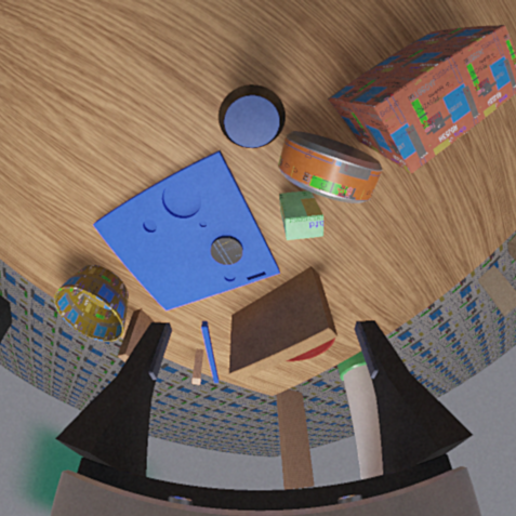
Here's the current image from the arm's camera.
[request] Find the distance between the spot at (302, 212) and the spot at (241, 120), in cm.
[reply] 11
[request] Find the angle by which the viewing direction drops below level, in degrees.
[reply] 53
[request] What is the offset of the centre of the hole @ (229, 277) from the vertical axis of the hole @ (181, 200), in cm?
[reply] 11
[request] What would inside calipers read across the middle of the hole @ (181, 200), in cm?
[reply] 4
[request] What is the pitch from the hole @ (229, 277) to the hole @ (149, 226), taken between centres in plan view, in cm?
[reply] 12
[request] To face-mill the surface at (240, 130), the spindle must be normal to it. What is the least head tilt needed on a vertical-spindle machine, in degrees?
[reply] 0
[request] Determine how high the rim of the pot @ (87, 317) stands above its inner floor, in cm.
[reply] 5
